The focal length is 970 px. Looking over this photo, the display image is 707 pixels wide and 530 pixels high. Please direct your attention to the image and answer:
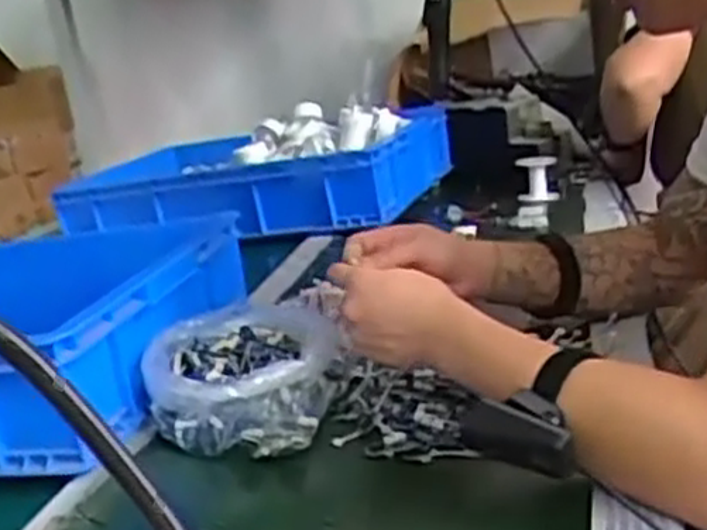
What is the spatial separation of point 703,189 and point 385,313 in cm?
36.3

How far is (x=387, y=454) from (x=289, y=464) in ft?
0.24

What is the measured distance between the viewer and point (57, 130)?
7.798 feet

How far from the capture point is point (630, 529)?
1.890 ft

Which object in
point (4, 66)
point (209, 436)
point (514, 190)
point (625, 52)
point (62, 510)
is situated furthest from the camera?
point (4, 66)

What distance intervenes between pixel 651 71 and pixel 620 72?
4.5cm

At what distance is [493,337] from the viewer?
0.72 meters

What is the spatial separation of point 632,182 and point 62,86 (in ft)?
4.76

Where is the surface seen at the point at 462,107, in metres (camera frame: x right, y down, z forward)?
(0.201, -0.291, 1.799)

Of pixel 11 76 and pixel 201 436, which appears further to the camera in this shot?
pixel 11 76

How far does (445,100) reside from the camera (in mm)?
1783

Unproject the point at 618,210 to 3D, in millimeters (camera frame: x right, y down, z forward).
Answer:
(397, -81, 1468)

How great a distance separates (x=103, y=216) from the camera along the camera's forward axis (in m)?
1.62

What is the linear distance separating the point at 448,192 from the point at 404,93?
0.47m

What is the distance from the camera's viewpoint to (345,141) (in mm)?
1626

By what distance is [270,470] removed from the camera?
28.97 inches

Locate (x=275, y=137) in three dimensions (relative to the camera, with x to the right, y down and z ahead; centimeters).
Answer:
(-13.2, -21.6, 163.1)

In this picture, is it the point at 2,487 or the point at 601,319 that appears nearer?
the point at 2,487

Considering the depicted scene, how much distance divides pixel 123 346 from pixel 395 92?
137.6 cm

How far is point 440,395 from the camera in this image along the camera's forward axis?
774 millimetres

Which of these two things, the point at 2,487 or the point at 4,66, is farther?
the point at 4,66

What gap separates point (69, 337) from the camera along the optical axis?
2.411 feet

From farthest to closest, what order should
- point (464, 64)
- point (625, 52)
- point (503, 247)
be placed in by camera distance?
1. point (464, 64)
2. point (625, 52)
3. point (503, 247)
